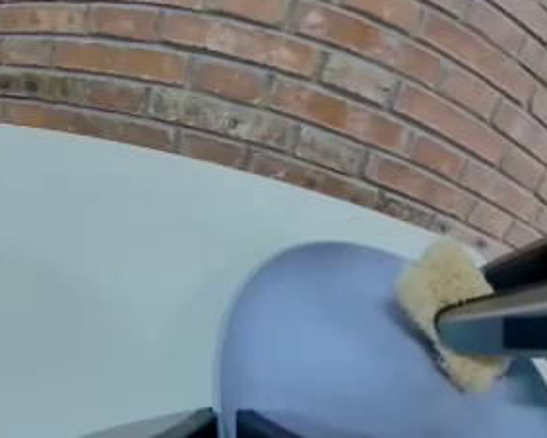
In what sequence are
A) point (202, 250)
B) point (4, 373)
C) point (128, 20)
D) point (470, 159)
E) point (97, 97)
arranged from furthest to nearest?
point (470, 159), point (97, 97), point (128, 20), point (202, 250), point (4, 373)

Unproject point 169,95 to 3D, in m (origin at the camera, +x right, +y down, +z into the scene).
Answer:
(-0.159, -0.201, 0.441)

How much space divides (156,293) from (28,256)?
95mm

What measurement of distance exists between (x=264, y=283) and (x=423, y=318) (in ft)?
0.343

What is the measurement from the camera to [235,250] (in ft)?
0.780

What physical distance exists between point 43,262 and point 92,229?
1.98 inches

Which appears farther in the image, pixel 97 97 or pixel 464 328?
pixel 97 97

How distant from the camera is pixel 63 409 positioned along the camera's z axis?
91 millimetres

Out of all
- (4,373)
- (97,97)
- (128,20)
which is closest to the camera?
(4,373)

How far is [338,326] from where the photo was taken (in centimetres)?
17.4

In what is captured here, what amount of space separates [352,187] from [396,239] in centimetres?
17.3

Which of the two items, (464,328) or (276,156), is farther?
(276,156)

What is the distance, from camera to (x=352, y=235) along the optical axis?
13.17 inches

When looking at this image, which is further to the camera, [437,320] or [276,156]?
[276,156]

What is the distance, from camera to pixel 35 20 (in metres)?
0.359

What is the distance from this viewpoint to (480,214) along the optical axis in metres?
0.546

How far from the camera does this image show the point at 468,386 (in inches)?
6.11

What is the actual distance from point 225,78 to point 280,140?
129 mm

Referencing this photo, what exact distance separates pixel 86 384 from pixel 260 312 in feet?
0.313

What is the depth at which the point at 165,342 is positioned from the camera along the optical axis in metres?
0.143

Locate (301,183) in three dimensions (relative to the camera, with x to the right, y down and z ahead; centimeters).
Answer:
(4.9, -6.2, 51.7)

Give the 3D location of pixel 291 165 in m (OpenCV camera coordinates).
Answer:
(0.032, -0.090, 0.502)

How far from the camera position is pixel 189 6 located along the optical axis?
0.382m
